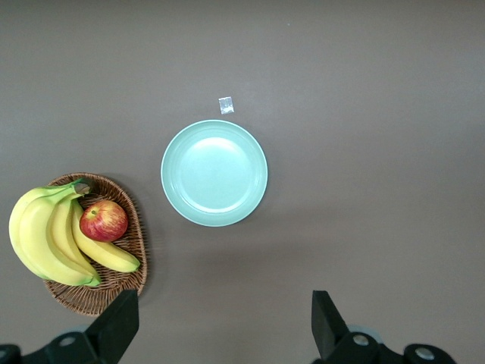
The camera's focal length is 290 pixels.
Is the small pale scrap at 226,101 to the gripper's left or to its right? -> left
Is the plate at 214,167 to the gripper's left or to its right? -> left
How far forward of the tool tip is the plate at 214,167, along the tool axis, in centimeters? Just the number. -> 40.2
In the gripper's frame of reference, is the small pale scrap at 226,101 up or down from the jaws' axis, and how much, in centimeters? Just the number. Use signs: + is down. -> -18.4
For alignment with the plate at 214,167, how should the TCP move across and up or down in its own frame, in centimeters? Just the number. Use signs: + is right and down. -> -4.7, -6.2
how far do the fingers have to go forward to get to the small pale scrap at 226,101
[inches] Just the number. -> 16.0
